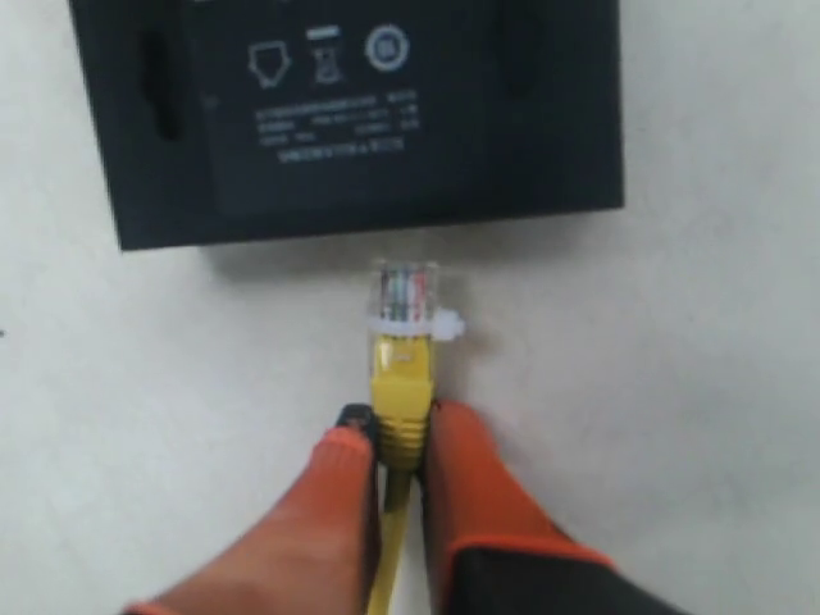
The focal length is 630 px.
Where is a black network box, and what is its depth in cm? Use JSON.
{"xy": [346, 110], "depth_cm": 9.6}
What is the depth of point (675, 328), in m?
0.117
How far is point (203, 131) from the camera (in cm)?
10.0
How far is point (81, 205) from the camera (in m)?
0.134
